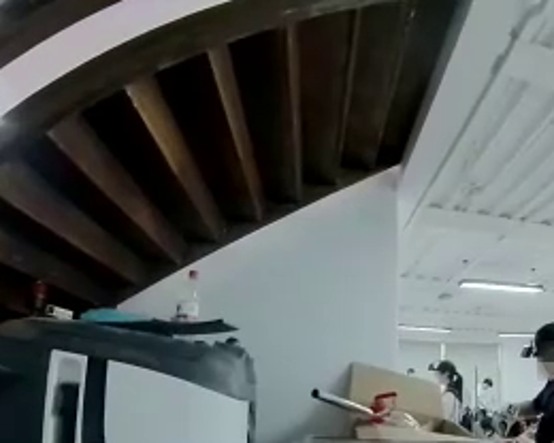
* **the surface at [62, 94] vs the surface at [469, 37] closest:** The surface at [62, 94]
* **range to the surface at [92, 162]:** 1.18 metres
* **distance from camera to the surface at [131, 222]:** 1.50 metres
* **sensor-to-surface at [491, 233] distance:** 2.90 metres
